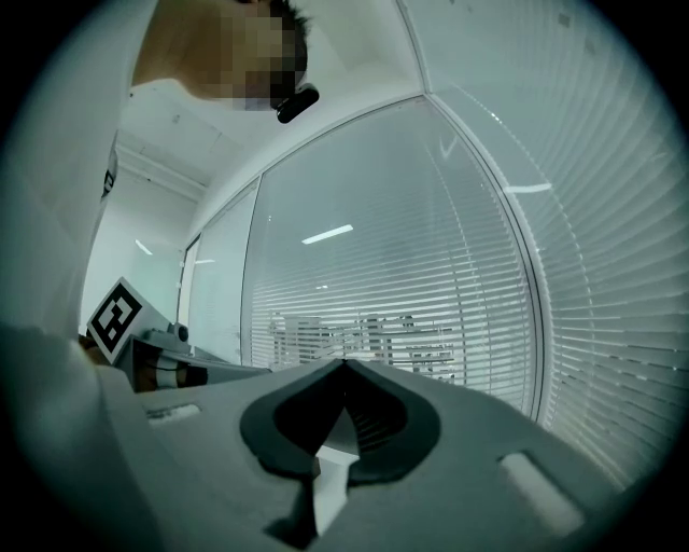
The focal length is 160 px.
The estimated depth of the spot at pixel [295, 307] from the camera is 63.4 cm.
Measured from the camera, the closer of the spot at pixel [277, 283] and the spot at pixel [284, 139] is the spot at pixel [277, 283].
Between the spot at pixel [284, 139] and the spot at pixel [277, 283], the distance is 116.5 cm.
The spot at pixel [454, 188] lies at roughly 45.8 cm from the camera.
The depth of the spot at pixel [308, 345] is 56.8 cm.
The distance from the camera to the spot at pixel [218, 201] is 140.3 cm.
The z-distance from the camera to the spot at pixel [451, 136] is 48.8 cm.
